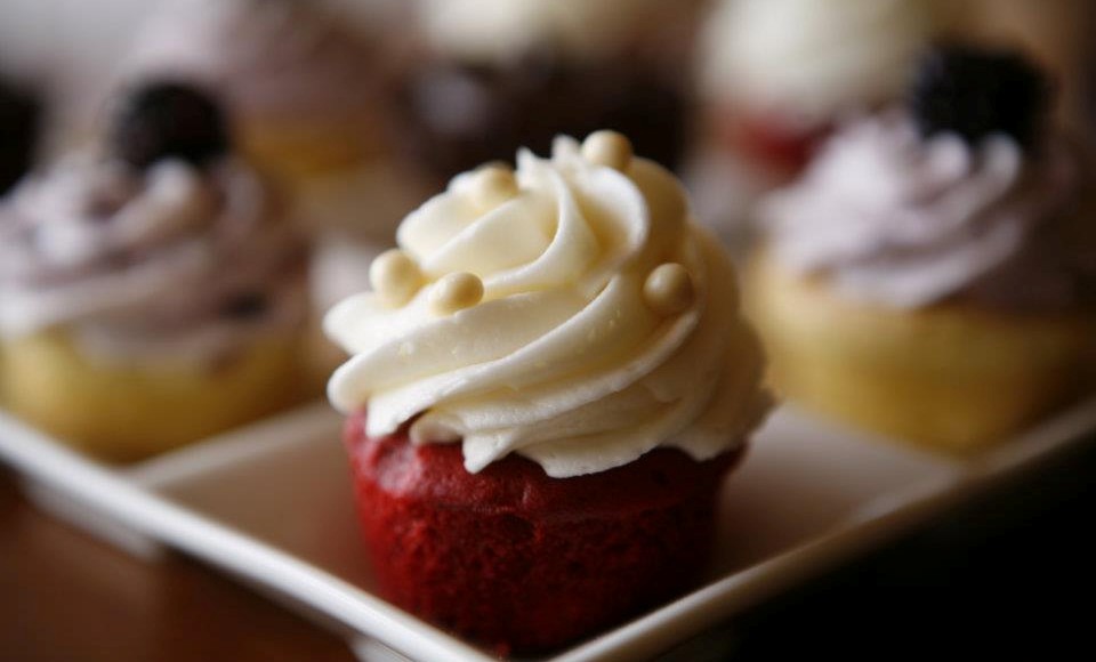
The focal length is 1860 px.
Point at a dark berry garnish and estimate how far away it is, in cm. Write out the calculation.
Location: (980, 94)
Edge pixels: (912, 87), (1048, 101)
Size in pixels = sqrt((1048 - 912)^2 + (101 - 87)^2) = 137 px
True size: about 2.0 cm
Distance = focal length * true size / size in pixels = 1860 * 2.0 / 137 = 27.2 cm
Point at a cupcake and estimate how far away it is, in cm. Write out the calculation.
Location: (545, 396)
Edge pixels: (494, 647), (604, 131)
Size in pixels = sqrt((604 - 494)^2 + (647 - 131)^2) = 528 px
True size: about 5.9 cm
Distance = focal length * true size / size in pixels = 1860 * 5.9 / 528 = 20.8 cm
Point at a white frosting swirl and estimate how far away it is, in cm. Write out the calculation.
Location: (558, 325)
Edge pixels: (325, 325), (743, 322)
Size in pixels = sqrt((743 - 325)^2 + (325 - 322)^2) = 418 px
True size: about 4.7 cm
Distance = focal length * true size / size in pixels = 1860 * 4.7 / 418 = 20.9 cm
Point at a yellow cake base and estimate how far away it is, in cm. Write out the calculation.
Location: (309, 146)
Edge pixels: (242, 147), (380, 146)
Size in pixels = sqrt((380 - 242)^2 + (147 - 146)^2) = 138 px
True size: about 2.8 cm
Distance = focal length * true size / size in pixels = 1860 * 2.8 / 138 = 37.7 cm
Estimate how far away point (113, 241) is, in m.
0.264
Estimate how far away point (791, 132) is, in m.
0.388
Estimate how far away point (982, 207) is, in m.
0.268
